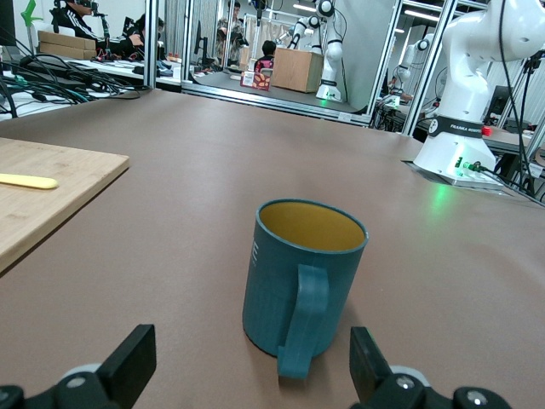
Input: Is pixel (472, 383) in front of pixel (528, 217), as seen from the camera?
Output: Yes
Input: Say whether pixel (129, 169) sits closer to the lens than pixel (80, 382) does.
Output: No
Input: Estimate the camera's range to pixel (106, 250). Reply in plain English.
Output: 31.8 cm, roughly.
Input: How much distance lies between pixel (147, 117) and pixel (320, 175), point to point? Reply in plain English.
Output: Close to 53.4 cm.
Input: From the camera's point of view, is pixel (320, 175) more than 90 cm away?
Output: No
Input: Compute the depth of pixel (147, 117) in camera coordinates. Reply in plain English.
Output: About 90.8 cm from the camera.
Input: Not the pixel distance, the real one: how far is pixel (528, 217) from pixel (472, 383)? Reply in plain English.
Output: The distance is about 58.1 cm.
